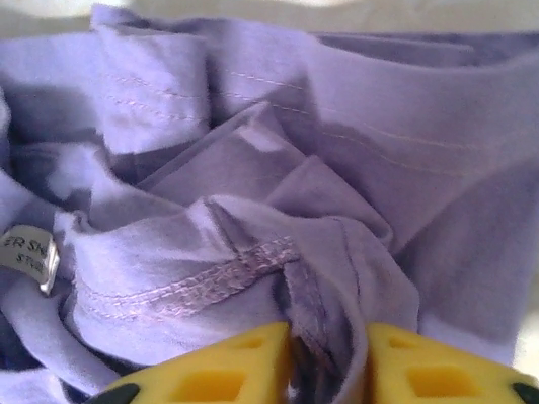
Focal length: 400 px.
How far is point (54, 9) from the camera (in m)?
0.152
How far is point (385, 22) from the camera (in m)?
0.106
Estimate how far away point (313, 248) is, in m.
0.091
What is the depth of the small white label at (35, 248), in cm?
11.7
